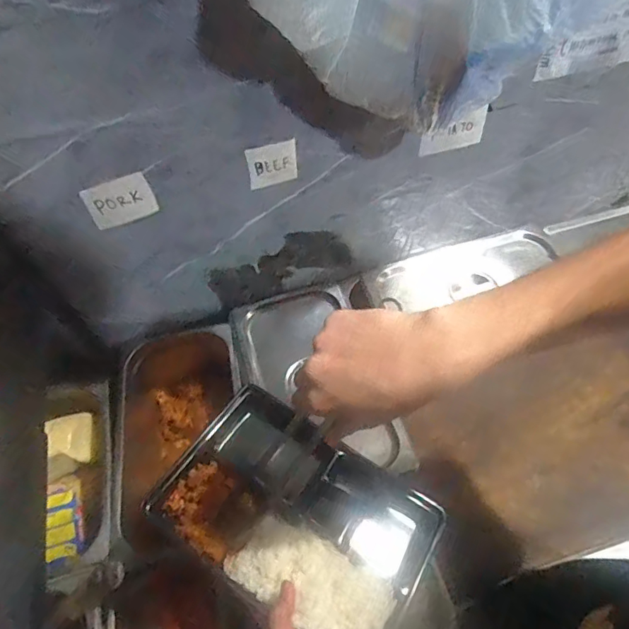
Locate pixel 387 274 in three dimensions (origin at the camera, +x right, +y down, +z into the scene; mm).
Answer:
(115, -63, 775)

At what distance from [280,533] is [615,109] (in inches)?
28.33

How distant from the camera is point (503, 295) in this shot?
0.357 meters

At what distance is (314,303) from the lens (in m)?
0.761

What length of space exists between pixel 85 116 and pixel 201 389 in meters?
0.449

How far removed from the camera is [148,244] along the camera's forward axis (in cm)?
62.4

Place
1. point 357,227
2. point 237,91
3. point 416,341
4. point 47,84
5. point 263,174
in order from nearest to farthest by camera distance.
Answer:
1. point 416,341
2. point 47,84
3. point 237,91
4. point 263,174
5. point 357,227

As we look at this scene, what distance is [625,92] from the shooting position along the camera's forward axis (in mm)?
680

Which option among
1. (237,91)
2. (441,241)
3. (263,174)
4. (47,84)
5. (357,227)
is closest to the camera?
(47,84)

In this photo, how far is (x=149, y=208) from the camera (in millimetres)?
587

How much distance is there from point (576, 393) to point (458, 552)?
0.327 metres

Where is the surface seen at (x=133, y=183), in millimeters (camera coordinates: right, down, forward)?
(-205, -149, 560)

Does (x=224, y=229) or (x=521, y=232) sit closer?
(x=224, y=229)

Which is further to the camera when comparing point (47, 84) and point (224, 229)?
point (224, 229)

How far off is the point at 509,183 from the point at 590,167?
5.72 inches

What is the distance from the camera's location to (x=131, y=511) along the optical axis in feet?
2.380

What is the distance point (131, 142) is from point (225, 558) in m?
0.439

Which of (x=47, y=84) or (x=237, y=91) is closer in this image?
(x=47, y=84)

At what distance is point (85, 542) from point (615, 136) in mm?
954

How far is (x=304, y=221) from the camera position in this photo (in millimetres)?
678

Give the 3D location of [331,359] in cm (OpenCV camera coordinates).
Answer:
(1.2, 3.2, 35.2)

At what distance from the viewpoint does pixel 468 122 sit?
628 millimetres

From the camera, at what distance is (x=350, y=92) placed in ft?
1.578
